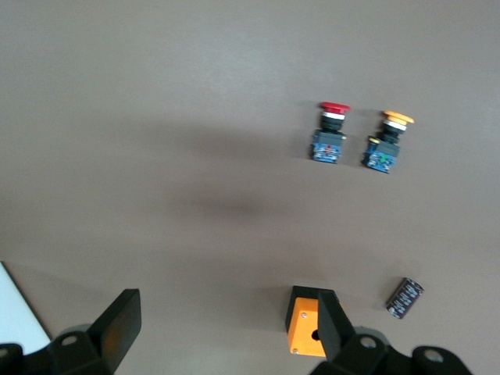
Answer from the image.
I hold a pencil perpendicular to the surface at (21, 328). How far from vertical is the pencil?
around 87 degrees
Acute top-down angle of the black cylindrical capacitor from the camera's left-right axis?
around 58 degrees
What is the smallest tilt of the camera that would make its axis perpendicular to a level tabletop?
around 17 degrees
